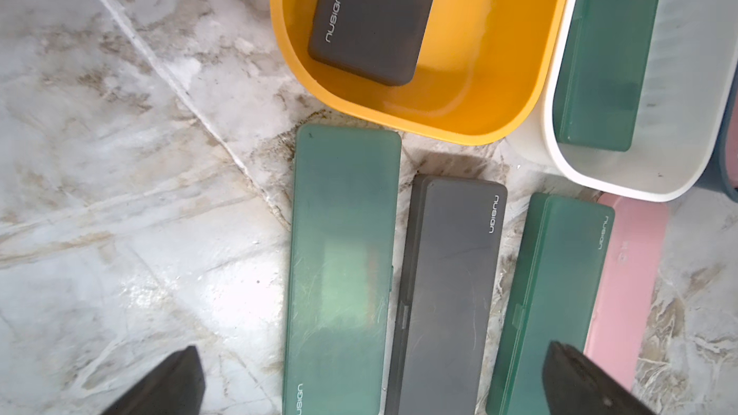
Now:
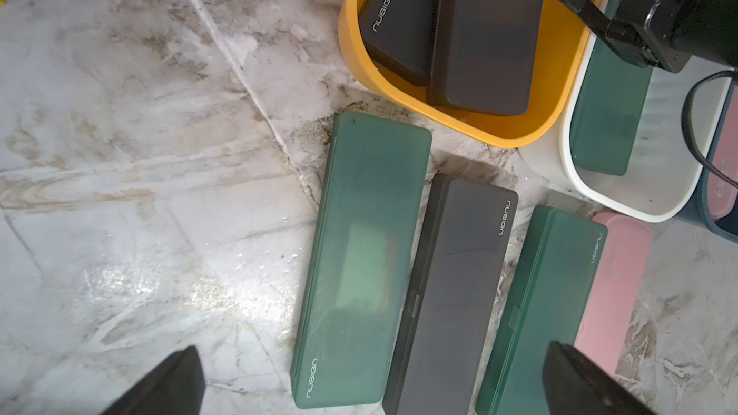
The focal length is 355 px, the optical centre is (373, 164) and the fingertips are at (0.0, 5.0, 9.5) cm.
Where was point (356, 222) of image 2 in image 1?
[330, 238]
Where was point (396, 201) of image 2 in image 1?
[371, 211]
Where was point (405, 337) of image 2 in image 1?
[398, 349]
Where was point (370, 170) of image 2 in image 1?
[337, 183]
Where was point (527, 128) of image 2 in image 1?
[501, 120]
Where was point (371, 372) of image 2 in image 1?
[364, 388]
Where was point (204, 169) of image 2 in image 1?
[163, 204]
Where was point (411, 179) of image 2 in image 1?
[384, 186]
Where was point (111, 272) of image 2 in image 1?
[82, 319]
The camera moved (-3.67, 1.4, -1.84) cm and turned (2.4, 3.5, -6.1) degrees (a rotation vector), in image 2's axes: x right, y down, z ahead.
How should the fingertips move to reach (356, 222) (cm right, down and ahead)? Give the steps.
Same point in image 1: (330, 238)
Lens distortion: small
With the camera's turn undone = (330, 238) rotated by (-2.4, -3.5, 6.1) degrees = (299, 248)
Shift in x = 299 - 356 = -57 px
Pixels from centre = 299 - 373 = -74 px
Depth = (focal length * move right - pixels from centre * move ahead) / shift = (355 * (-3.67) - (-74) * (-1.84)) / (-57) = (-1302.85 - 136.16) / (-57) = -1439.01 / (-57) = 25.2 cm
Right of the camera: about -1.2 cm
Down from the camera: about 3.8 cm
Offset = (right, down, depth) - fingertips = (-1.2, 3.8, 25.2) - (0.0, 5.0, 9.5) = (-1.2, -1.2, 15.7) cm
If I closed now, would that point be between the fingertips? no
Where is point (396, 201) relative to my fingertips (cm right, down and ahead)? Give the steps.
Same point in image 1: (371, 211)
Lens distortion: small
With the camera's turn undone = (371, 211) rotated by (-2.4, -3.5, 6.1) degrees = (343, 225)
Shift in x = 343 - 396 = -53 px
Pixels from centre = 343 - 373 = -30 px
Depth = (focal length * move right - pixels from centre * move ahead) / shift = (355 * (-3.67) - (-30) * (-1.84)) / (-53) = (-1302.85 - 55.2) / (-53) = -1358.05 / (-53) = 25.6 cm
Right of the camera: about 1.7 cm
Down from the camera: about 2.5 cm
Offset = (right, down, depth) - fingertips = (1.7, 2.5, 25.6) - (0.0, 5.0, 9.5) = (1.7, -2.5, 16.1) cm
If I closed now, would that point be between the fingertips? no
